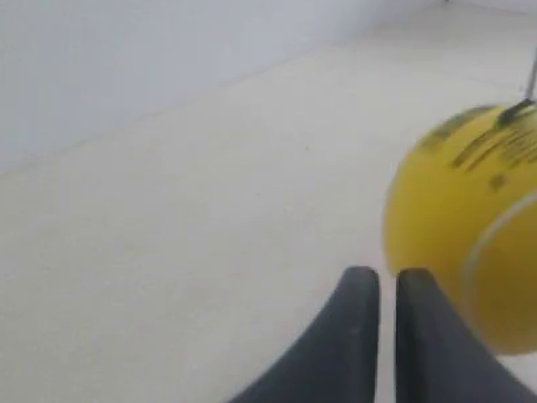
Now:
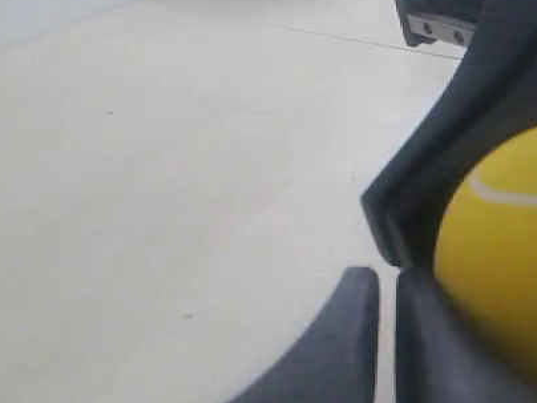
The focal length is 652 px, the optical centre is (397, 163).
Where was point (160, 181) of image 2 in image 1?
[349, 210]
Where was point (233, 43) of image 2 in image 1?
[409, 86]
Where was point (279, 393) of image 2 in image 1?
on the gripper
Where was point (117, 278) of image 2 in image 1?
[316, 292]
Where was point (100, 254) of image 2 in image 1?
[302, 270]
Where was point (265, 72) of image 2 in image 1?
[438, 114]
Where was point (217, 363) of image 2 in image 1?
hidden
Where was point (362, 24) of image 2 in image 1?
[529, 71]
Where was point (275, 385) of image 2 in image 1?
on the gripper
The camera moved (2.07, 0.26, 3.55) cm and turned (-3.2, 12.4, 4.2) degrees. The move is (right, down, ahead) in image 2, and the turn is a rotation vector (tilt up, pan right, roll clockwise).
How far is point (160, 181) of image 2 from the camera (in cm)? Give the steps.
Same point in image 1: (349, 210)
Lens distortion: small
Without the rotation = (349, 210) rotated by (3.2, -12.4, -4.2) degrees = (205, 183)
Parallax in x = 205 − 160 = 45 px
Pixels from centre = 205 − 397 = -192 px
Depth = (focal length × move right − pixels from centre × move ahead) / parallax = (652 × 2.07 − (-192) × 3.55) / 45 = (1349.64 − (-681.6)) / 45 = 2031.24 / 45 = 45.1 cm
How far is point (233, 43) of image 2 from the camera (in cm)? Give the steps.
Same point in image 1: (409, 86)
Lens distortion: small
Without the rotation = (409, 86) rotated by (3.2, -12.4, -4.2) degrees = (258, 51)
Parallax in x = 258 − 233 = 25 px
Pixels from centre = 258 − 397 = -139 px
Depth = (focal length × move right − pixels from centre × move ahead) / parallax = (652 × 2.07 − (-139) × 3.55) / 25 = (1349.64 − (-493.45)) / 25 = 1843.09 / 25 = 73.7 cm
